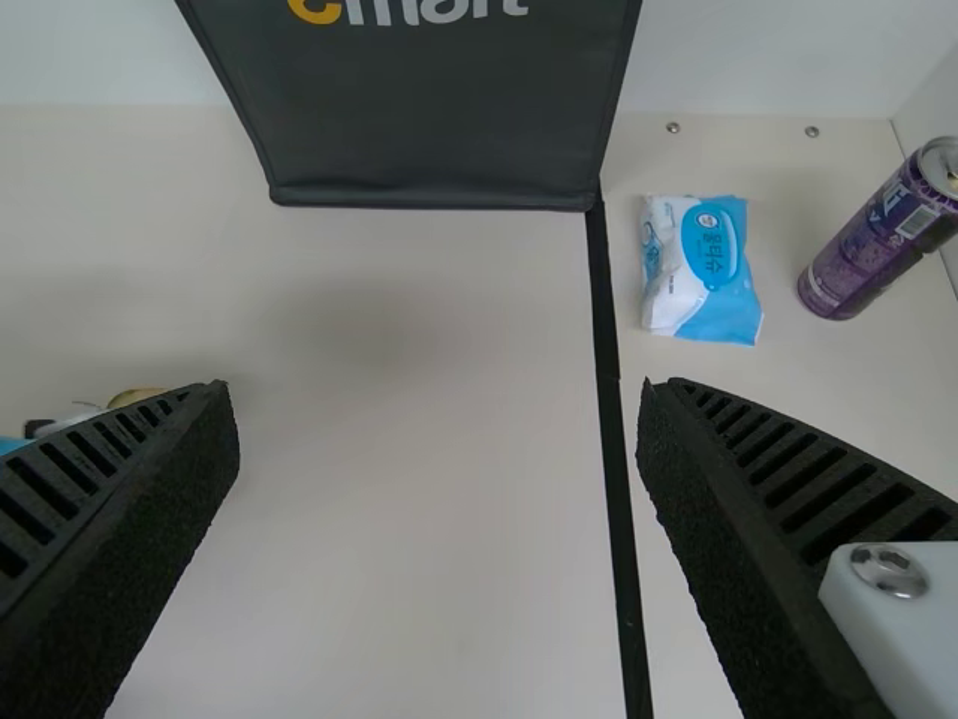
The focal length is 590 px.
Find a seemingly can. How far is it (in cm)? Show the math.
Position in the image: (909, 217)
Endpoints: (865, 205), (919, 259)
Size in pixels = sqrt((919 - 865)**2 + (259 - 205)**2) = 76 px
Real size ~ 5.2 cm
Distance = focal length * real size / size in pixels = 590 * 5.2 / 76 = 40.4 cm
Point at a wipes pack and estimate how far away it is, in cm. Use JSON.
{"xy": [699, 295], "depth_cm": 44.7}
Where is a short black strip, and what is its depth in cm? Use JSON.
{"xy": [600, 273], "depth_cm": 51.6}
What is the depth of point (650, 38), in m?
0.528
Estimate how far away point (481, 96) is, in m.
0.442
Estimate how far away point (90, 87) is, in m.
0.574
